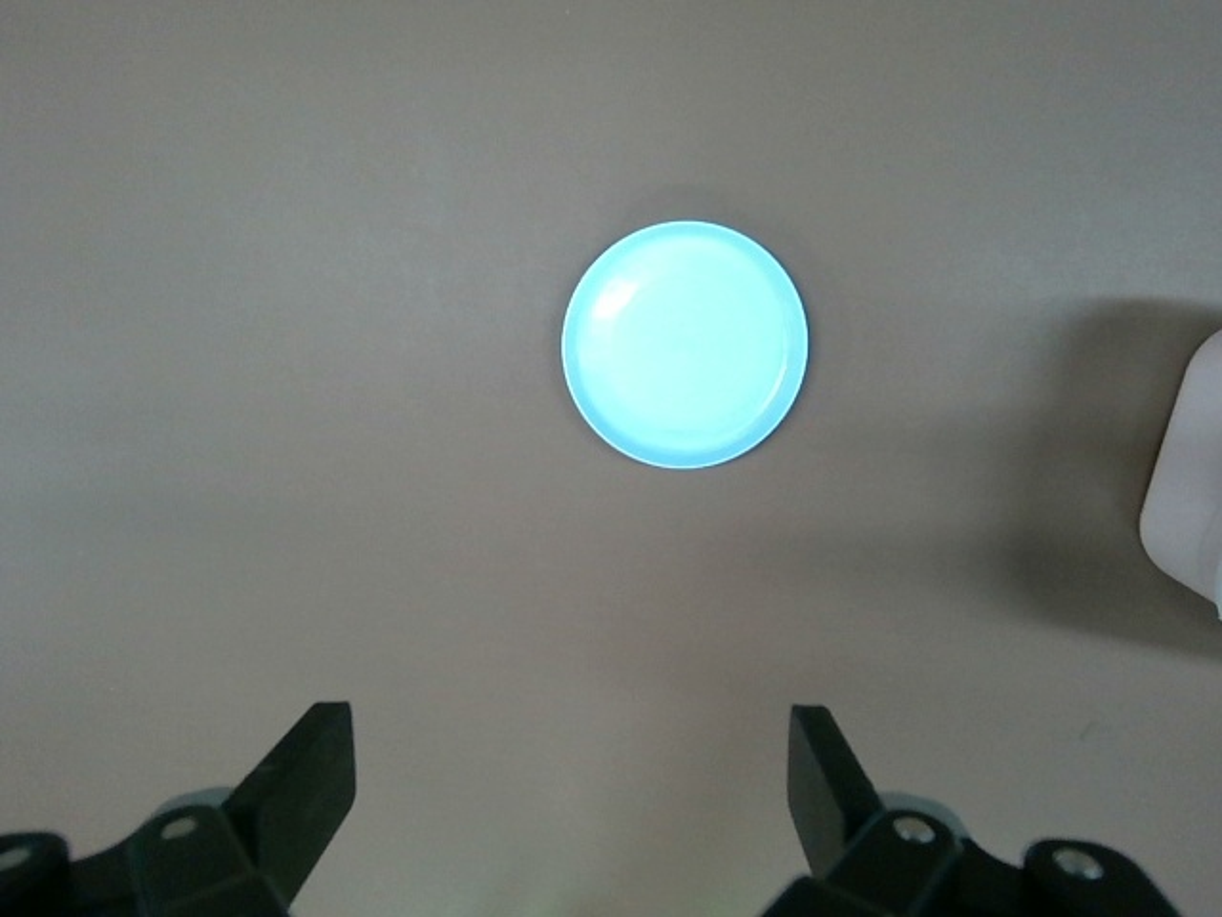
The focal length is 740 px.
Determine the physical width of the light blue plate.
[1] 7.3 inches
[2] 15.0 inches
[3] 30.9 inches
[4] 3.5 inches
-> [1]
